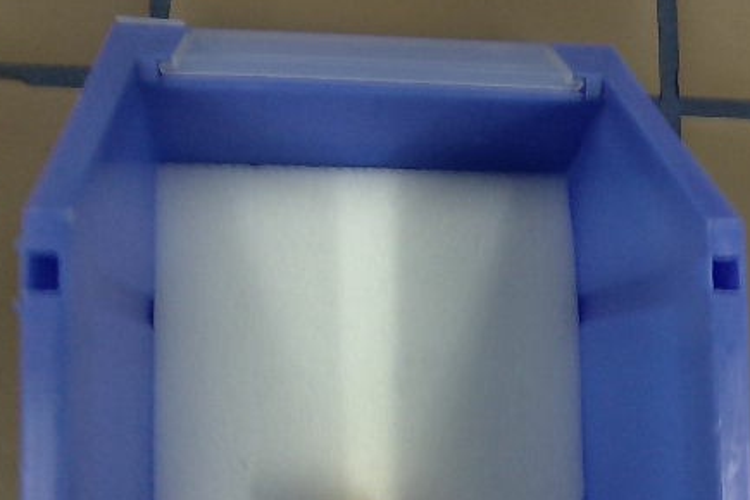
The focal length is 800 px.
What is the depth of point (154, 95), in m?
0.29
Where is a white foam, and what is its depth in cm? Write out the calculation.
Location: (368, 328)
Opposite edges: (156, 445), (580, 445)
Size in the image = 580 − 156 = 424 px
Actual size ≈ 17.0 cm
Depth = focal length × actual size / size in the image = 800 × 17.0 / 424 = 32.1 cm
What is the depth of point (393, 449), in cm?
32.4
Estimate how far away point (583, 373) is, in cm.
33.4
